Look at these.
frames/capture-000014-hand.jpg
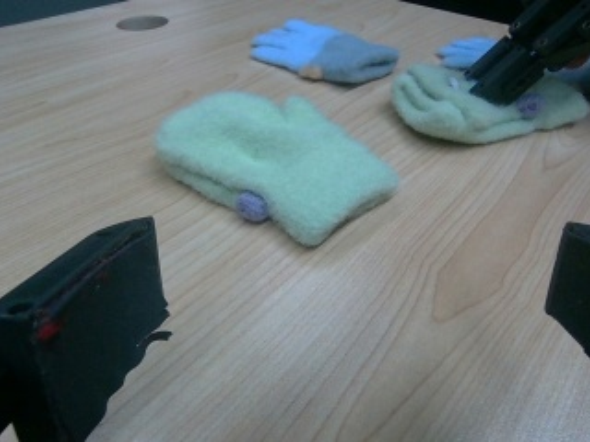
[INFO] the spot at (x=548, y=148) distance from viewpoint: 23 cm
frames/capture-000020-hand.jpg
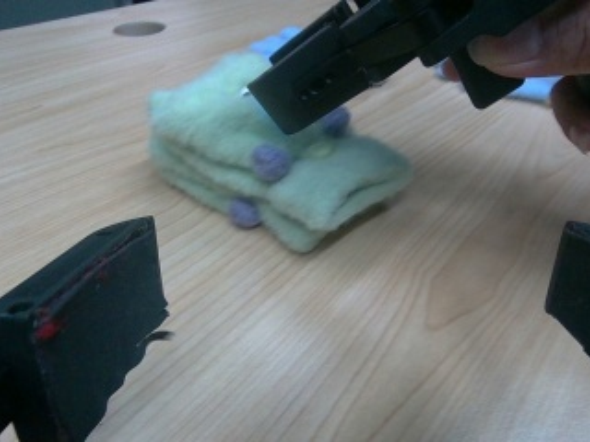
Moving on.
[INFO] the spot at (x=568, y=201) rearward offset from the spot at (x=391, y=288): 4 cm
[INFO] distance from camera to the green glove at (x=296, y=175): 17 cm
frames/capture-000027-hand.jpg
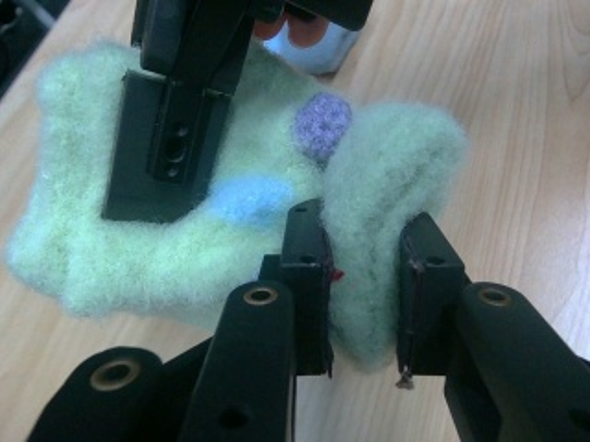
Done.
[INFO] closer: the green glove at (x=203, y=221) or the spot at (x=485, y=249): the green glove at (x=203, y=221)
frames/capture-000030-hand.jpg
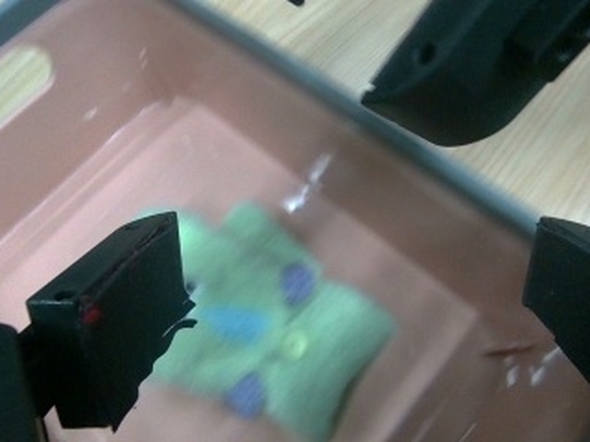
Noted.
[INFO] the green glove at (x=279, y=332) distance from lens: 16 cm
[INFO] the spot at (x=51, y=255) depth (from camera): 23 cm
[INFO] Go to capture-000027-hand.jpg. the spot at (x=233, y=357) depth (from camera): 6 cm
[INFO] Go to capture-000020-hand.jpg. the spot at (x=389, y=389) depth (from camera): 13 cm
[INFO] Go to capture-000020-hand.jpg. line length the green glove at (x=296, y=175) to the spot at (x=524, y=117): 20 cm
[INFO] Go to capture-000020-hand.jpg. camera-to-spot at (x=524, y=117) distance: 27 cm
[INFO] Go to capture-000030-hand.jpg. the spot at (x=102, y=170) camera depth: 24 cm
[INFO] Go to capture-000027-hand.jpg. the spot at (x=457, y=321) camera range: 7 cm
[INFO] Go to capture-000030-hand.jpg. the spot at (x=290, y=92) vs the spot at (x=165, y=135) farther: the spot at (x=165, y=135)
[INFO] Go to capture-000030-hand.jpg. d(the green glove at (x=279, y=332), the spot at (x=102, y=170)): 16 cm
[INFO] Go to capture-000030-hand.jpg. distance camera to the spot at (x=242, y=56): 16 cm
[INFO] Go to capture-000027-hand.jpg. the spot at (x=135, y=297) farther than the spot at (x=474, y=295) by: 3 cm
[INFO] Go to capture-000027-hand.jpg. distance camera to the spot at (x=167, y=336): 23 cm
